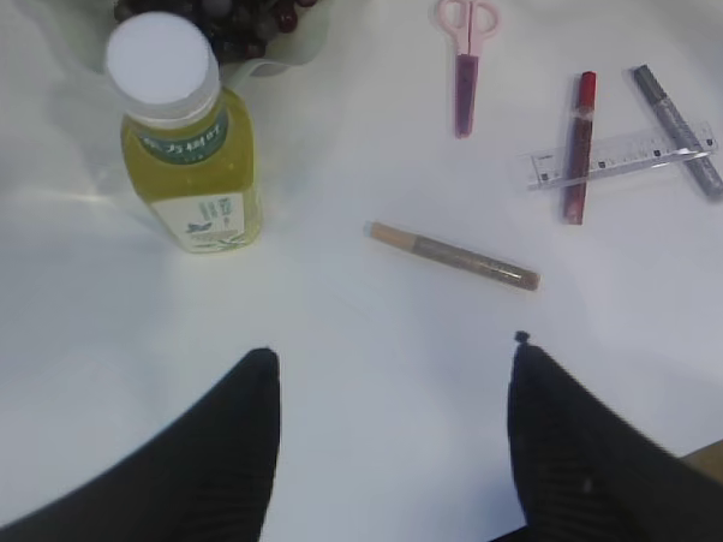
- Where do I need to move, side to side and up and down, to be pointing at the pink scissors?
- Right: 6 cm; up: 5 cm
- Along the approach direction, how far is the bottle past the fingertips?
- 14 cm
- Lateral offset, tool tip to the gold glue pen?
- Right: 2 cm
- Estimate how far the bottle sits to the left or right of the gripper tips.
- Left: 8 cm
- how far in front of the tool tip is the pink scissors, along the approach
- 41 cm
